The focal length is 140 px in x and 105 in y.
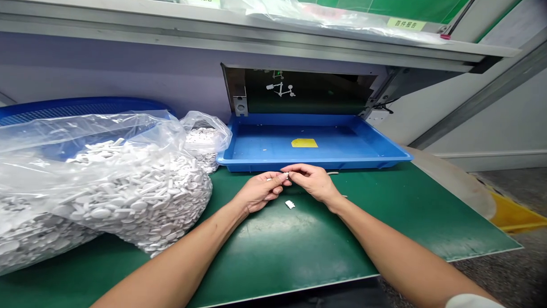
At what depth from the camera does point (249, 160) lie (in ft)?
1.18

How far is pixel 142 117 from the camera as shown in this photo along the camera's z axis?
8.69 inches

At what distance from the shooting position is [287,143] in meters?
0.54

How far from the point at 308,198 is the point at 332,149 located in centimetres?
27.5

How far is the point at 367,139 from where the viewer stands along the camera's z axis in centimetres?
58.1

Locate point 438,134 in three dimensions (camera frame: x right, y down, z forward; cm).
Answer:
(108.0, -16.7, 87.8)

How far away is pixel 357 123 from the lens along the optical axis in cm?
63.9

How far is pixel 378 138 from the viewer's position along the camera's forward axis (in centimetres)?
51.8

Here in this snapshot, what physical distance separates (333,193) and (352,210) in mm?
50

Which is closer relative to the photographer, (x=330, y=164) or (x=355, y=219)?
(x=355, y=219)

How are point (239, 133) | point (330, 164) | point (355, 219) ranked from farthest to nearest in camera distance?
point (239, 133), point (330, 164), point (355, 219)

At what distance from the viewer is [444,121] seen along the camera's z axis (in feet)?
2.58

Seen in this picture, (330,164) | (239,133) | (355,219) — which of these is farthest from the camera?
(239,133)

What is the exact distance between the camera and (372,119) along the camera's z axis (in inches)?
23.76

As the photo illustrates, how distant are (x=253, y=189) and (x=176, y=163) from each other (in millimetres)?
145

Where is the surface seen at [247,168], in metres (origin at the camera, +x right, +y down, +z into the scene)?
(-0.070, 0.051, 0.383)

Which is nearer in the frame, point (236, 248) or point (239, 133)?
point (236, 248)

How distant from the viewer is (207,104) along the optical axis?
0.52 metres

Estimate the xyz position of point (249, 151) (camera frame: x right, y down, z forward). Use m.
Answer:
(-0.081, -0.010, 0.483)

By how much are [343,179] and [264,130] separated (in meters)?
0.39

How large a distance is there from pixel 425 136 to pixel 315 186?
44.56 inches

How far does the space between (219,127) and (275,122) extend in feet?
1.13
